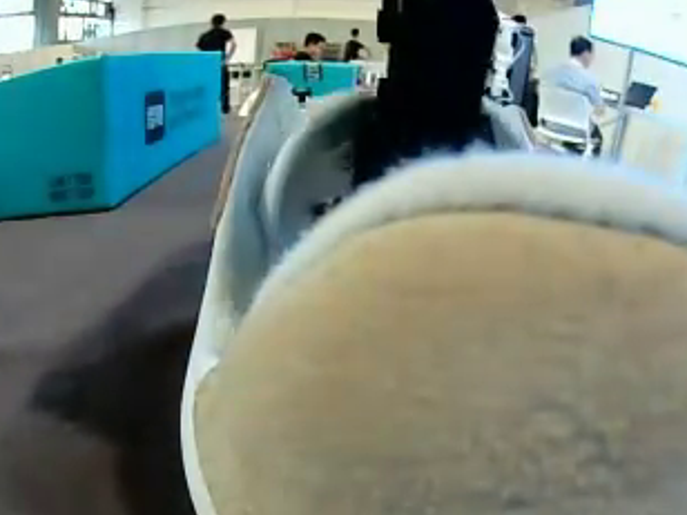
Q1. depth of the spot at pixel x=112, y=92
Options: 0.17 m | 0.36 m
A1. 0.36 m

Q2. How far does the camera sit from the spot at pixel x=601, y=83?
Options: 12.79 m | 6.56 m | 3.37 m | 24.91 m
A2. 3.37 m

Q3. Report the depth value at the spot at pixel x=163, y=487.
Options: 0.13 m | 0.06 m | 0.09 m
A3. 0.13 m

Q4. how far is the spot at pixel x=554, y=464 from the spot at pixel x=112, y=92 in real life
Options: 0.81 m | 1.54 m | 0.43 m
A4. 0.43 m

Q5. What depth would a depth sensor at the camera report for the spot at pixel x=621, y=10?
Options: 1.55 m | 8.51 m | 4.82 m | 2.73 m
A5. 1.55 m

Q6. Find the depth of the spot at pixel x=39, y=362.
Options: 0.19 m | 0.31 m | 0.80 m | 0.50 m
A6. 0.19 m

Q7. Does the spot at pixel x=291, y=14 appear closer to the camera than the spot at pixel x=554, y=464 in this picture?
Options: No | Yes
A7. No

